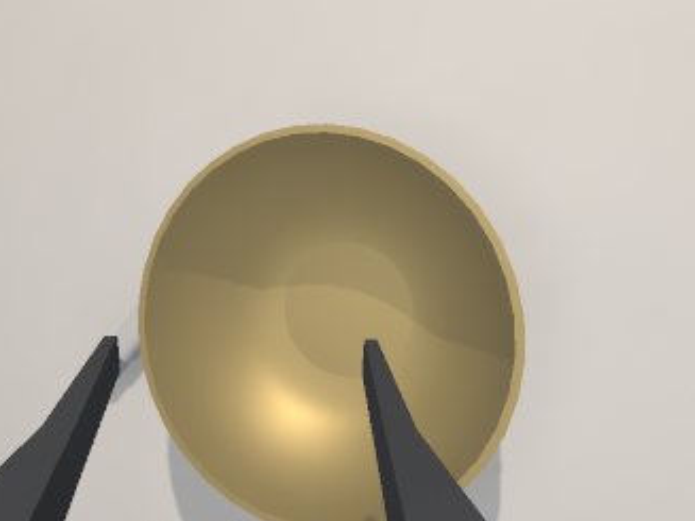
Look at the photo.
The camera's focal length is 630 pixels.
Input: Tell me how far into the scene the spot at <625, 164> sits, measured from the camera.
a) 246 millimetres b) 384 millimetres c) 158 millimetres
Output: a) 246 millimetres
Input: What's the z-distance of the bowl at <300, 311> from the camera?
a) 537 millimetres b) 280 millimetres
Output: b) 280 millimetres
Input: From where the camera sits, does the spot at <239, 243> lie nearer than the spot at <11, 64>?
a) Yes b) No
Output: a) Yes
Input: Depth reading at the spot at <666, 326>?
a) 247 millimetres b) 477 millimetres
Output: a) 247 millimetres
